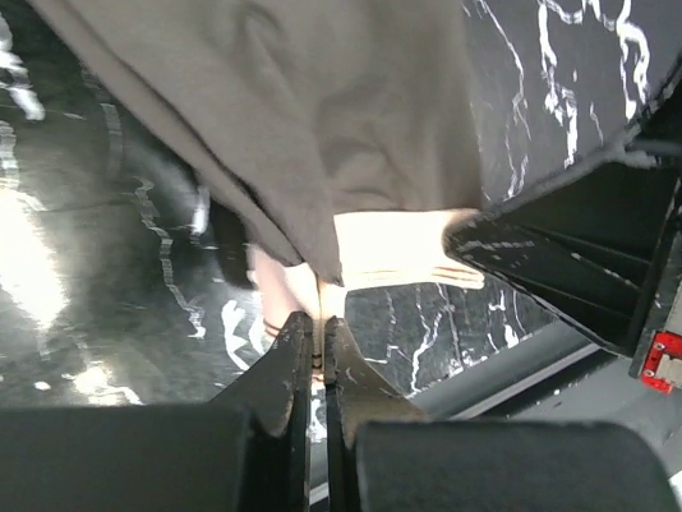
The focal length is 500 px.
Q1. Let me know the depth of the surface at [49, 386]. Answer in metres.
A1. about 0.190 m

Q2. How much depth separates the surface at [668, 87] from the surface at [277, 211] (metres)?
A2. about 0.061 m

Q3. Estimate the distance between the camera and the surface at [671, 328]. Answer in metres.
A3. about 0.134 m

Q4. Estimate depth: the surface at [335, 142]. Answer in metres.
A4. about 0.201 m

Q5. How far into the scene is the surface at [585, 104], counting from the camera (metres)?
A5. about 0.253 m

